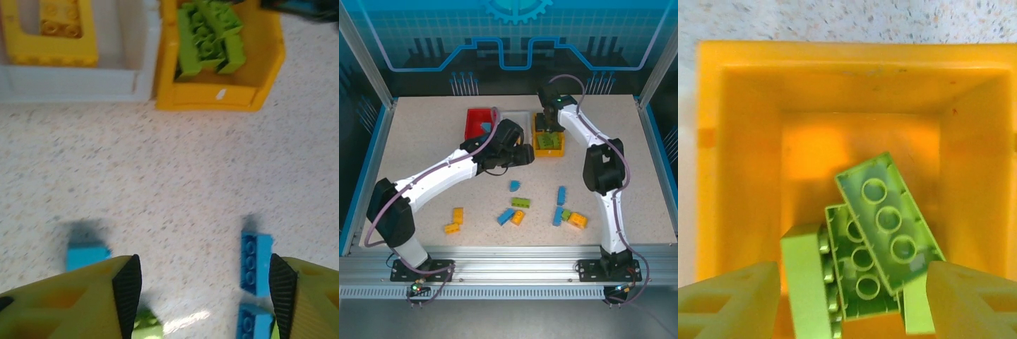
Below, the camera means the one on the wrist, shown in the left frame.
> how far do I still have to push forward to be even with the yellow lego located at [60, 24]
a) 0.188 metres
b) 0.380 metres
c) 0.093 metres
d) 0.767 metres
a
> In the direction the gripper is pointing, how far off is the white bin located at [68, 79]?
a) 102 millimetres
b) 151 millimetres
b
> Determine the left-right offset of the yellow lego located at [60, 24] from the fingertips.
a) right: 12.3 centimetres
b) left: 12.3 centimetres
b
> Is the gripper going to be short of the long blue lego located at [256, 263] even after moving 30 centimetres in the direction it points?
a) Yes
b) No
b
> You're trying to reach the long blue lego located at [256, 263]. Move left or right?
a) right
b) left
a
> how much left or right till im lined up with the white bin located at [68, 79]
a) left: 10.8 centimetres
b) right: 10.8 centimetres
a
